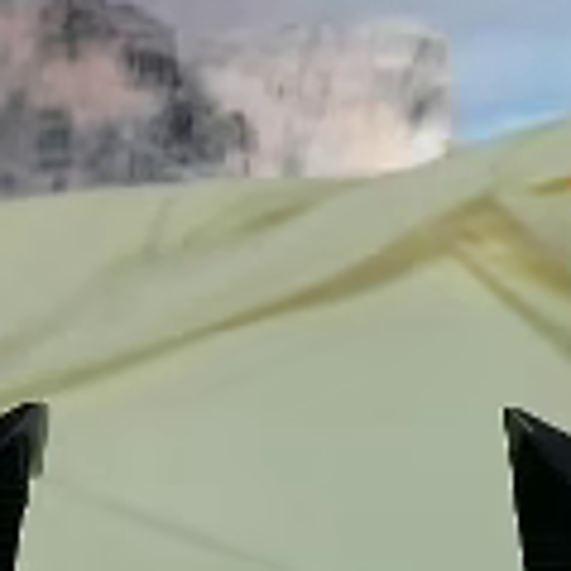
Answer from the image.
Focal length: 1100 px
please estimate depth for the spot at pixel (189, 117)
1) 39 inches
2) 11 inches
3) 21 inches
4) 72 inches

3

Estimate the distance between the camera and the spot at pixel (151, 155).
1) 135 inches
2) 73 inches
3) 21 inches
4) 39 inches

3

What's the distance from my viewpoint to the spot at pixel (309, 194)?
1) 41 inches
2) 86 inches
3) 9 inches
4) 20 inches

4

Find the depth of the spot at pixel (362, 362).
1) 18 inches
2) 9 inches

1

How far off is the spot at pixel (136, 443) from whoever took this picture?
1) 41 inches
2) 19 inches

2

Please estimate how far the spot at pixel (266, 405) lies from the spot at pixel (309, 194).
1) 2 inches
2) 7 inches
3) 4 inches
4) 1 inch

3

